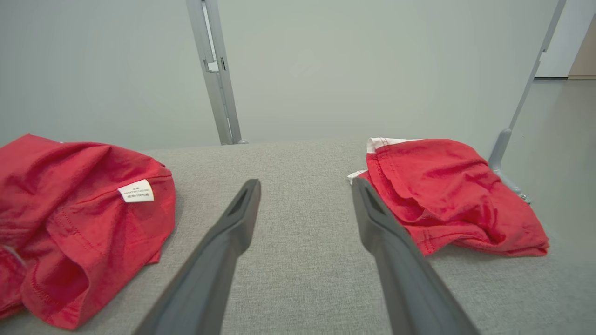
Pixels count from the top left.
| estimated 3D distance, the point at [403, 174] to the pale grey wall seen at [349, 60] | 19.8 inches. |
| the pale grey wall seen at [349, 60] distance from viewpoint | 26.3 inches. |
| more distant: the point at [314, 308] or the point at [234, 104] | The point at [234, 104]. |
| distance camera to the point at [60, 159] | 7.9 inches. |
| the point at [314, 308] distance from the point at [234, 104] | 26.0 inches. |
| the point at [191, 114] or the point at [403, 174] farther away | The point at [191, 114]. |
| the point at [42, 129] camera range | 28.6 inches. |
| viewer distance to the point at [226, 193] | 12.2 inches. |
